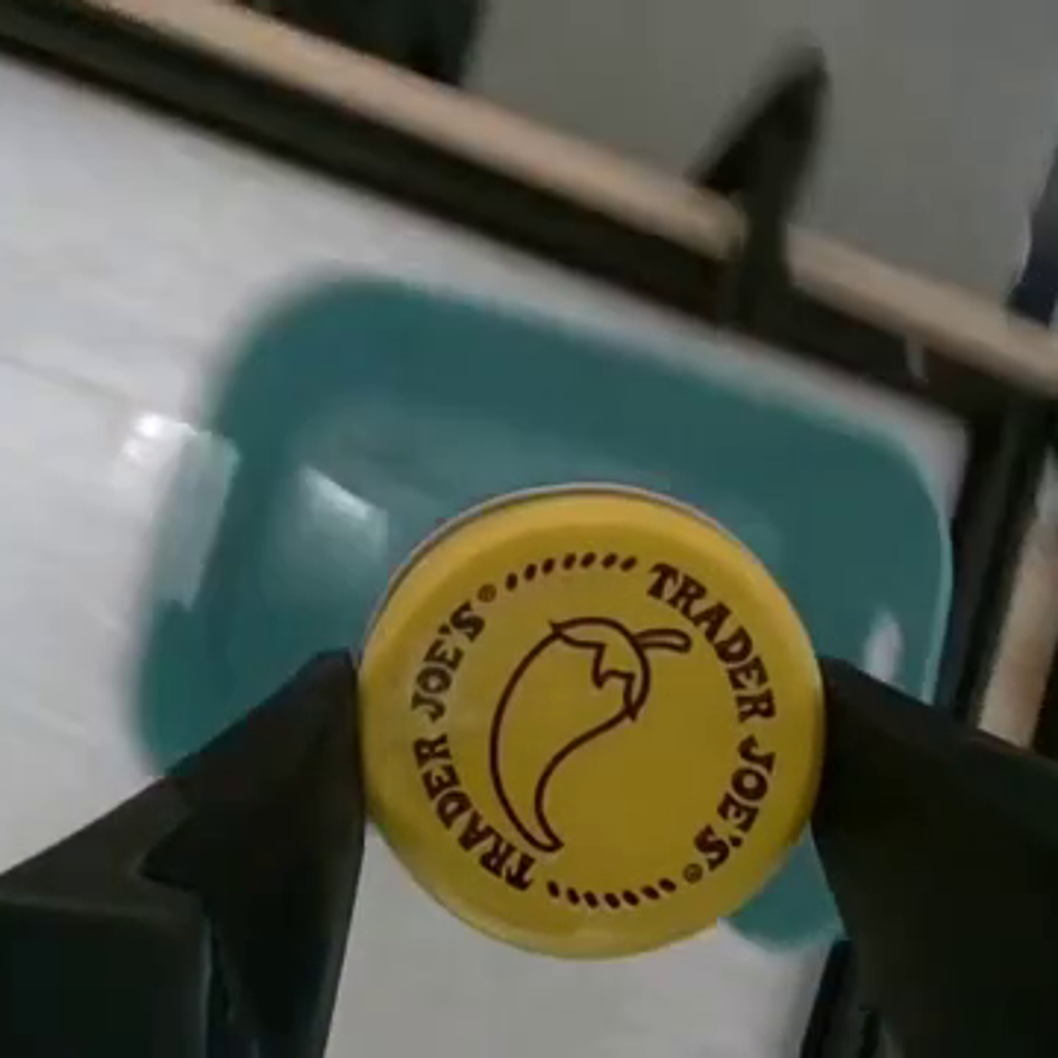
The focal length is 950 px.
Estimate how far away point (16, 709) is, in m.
0.293
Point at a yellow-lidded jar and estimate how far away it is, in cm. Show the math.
Position in the image: (592, 721)
Opposite edges: (590, 486), (590, 959)
Apparent size = 959 − 486 = 473 px
True size ≈ 4.9 cm
Depth = focal length × true size ÷ apparent size = 950 × 4.9 ÷ 473 = 9.8 cm
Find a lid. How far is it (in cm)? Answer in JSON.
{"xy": [392, 750], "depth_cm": 9.7}
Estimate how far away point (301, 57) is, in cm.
31.4
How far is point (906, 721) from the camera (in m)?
0.087
